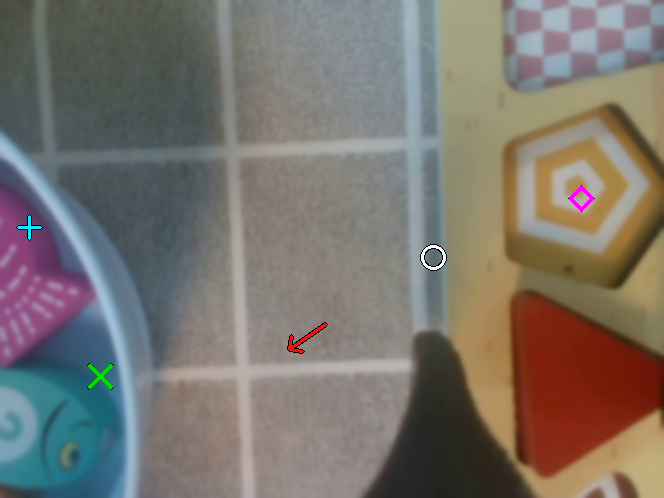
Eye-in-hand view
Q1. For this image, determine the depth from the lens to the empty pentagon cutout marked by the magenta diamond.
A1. About 135 mm from the camera.

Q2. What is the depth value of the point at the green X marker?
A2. Depth: 136 mm.

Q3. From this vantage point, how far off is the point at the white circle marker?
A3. 138 mm, roughly.

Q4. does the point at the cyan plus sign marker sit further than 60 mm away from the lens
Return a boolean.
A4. True

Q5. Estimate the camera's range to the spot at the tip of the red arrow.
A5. The depth is 140 mm.

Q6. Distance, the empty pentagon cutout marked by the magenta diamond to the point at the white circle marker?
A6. Just about 33 mm.

